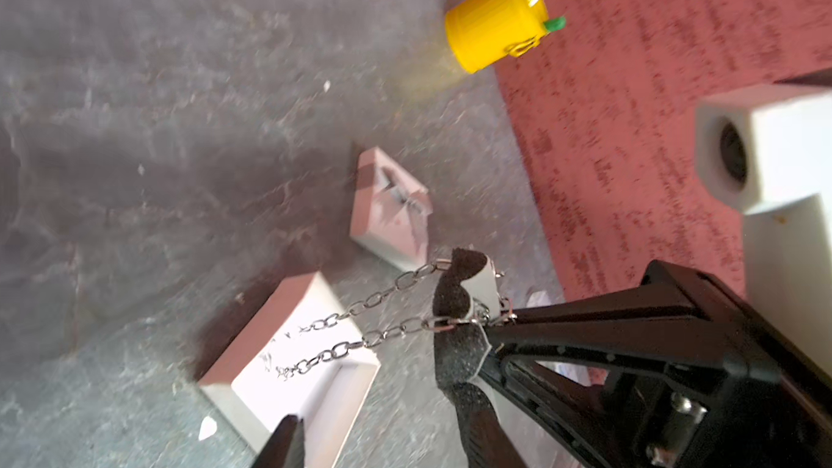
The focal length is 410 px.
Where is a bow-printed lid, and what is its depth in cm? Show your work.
Location: (391, 214)
Edges: (387, 261), (396, 162)
Apparent size = sqrt((396 - 387)^2 + (261 - 162)^2) = 99 px
Physical size: about 7.9 cm
Distance from the camera = focal length * physical size / apparent size = 410 * 7.9 / 99 = 32.7 cm
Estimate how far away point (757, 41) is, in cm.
55.0
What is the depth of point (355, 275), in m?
0.30
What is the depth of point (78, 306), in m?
0.17
